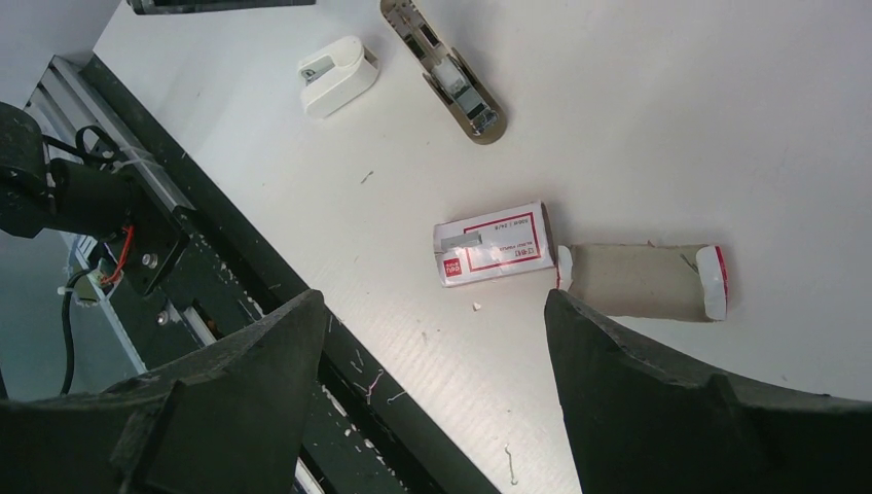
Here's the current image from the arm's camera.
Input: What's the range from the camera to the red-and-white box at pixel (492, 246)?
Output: 25.2 cm
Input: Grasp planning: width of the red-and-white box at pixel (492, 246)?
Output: 3.6 cm
